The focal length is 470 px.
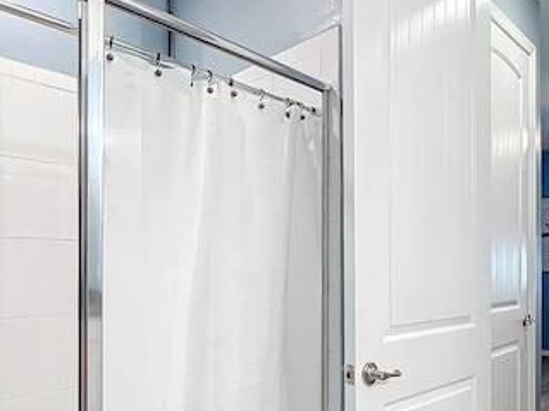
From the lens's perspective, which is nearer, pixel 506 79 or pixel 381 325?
pixel 381 325

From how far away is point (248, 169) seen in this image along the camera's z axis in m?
1.42

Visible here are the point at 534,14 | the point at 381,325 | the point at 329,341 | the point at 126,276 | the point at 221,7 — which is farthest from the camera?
the point at 534,14

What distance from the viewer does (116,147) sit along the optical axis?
1071 millimetres

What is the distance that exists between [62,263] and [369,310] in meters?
1.26

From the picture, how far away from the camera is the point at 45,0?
1949 mm

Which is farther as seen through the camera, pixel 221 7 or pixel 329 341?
pixel 221 7

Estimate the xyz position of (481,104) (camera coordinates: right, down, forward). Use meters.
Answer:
(0.70, -0.34, 1.84)

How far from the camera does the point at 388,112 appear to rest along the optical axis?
4.62ft

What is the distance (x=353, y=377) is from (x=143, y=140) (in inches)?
31.7

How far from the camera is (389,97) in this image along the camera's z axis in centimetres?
142

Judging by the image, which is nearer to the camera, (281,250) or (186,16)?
(281,250)

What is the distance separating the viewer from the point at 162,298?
1134mm

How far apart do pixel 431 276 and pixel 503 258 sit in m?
1.13

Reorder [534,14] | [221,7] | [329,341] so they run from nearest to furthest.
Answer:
[329,341] < [221,7] < [534,14]

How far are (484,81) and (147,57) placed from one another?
4.13 feet

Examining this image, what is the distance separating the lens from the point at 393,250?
1372 millimetres

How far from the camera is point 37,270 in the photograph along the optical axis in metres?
1.75

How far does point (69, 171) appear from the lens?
6.21 feet

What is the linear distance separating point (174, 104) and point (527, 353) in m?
2.37

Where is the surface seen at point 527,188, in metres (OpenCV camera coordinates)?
(1.31, -0.06, 2.77)

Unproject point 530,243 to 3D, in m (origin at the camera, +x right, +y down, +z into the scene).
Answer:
(1.34, 0.23, 2.75)

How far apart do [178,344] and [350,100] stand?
77 centimetres
